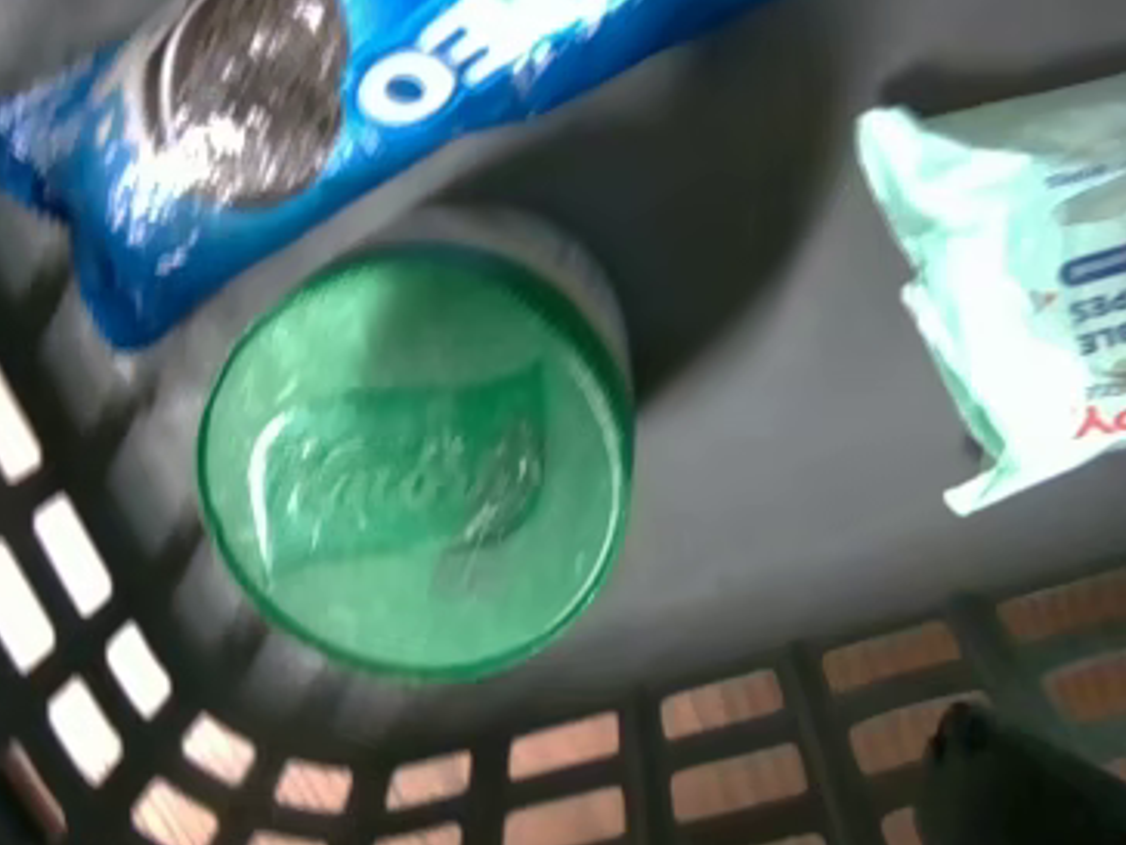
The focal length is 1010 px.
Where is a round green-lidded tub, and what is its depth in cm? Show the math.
Pixel: (416, 425)
Endpoints: (199, 445), (629, 445)
Apparent span = 629 - 199 = 430 px
Real span ~ 6.4 cm
Distance from the camera = focal length * real span / apparent span = 1010 * 6.4 / 430 = 15.0 cm
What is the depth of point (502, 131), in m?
0.212
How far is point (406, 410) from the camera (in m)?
0.146
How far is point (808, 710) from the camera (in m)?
0.204
